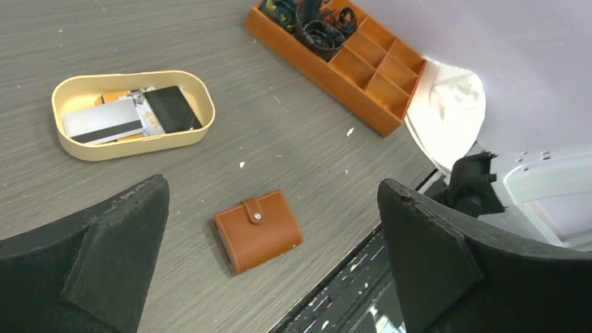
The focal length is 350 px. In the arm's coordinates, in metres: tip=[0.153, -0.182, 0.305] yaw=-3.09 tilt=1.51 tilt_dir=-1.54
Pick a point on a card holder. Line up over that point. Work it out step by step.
Card holder: pixel (257, 227)
Spot straight below the gripper: (160, 308)
Error right in the image ~ 0.095 m
Error up in the image ~ 0.097 m
Image right, in the arm's axes = (cos(yaw), sin(yaw)) = (cos(-3.09), sin(-3.09)) = (-0.999, -0.052)
Image up, in the arm's axes = (-sin(yaw), cos(yaw)) = (0.052, -0.999)
Move = error right * image right + error up * image up = 0.095 * (-0.999, -0.052) + 0.097 * (0.052, -0.999) = (-0.090, -0.102) m
Target = tip + move = (0.153, -0.182) + (-0.090, -0.102) = (0.063, -0.284) m
Length of the move = sqrt((-0.090)**2 + (-0.102)**2) = 0.136 m
Lined up before the move (within 0.02 m)? 0.136 >= 0.02, so no
